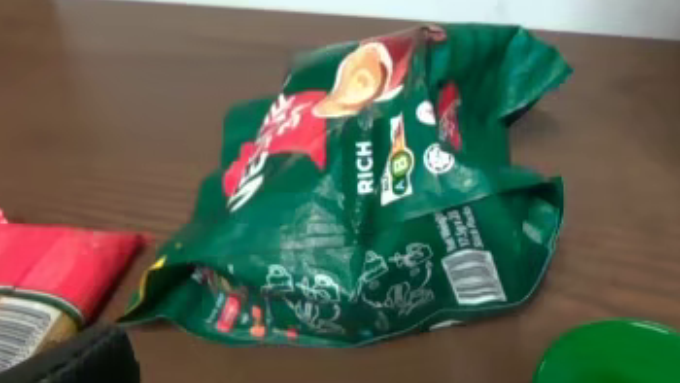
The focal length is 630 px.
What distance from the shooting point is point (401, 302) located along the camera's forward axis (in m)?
0.288

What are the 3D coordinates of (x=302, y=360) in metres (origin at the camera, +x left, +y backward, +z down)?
(0.016, -0.308, 0.078)

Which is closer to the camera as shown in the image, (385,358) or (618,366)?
(618,366)

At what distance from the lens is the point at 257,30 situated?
626 millimetres

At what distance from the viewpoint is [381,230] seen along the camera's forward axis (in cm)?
27.2

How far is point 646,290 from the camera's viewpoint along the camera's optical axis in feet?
1.035

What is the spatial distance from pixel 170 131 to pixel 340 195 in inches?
9.44

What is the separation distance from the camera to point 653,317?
0.989ft

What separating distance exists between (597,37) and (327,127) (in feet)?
1.229

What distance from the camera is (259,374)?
305 mm

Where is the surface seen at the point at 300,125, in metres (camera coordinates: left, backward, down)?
(0.019, -0.329, -0.034)

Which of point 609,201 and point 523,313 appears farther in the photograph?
point 609,201

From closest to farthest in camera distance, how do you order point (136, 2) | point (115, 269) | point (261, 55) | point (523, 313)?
1. point (523, 313)
2. point (115, 269)
3. point (261, 55)
4. point (136, 2)

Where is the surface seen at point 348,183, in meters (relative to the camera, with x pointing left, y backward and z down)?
(-0.005, -0.285, -0.004)

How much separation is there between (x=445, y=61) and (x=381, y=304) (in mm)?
127

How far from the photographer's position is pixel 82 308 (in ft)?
1.077

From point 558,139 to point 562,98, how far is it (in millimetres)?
61

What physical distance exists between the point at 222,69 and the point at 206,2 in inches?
6.42

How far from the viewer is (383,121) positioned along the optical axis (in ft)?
0.956

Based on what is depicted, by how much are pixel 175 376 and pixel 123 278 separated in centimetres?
7.5

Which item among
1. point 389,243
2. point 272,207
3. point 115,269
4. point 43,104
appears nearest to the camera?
point 389,243

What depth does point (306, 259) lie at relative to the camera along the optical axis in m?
0.280

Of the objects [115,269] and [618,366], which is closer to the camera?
[618,366]
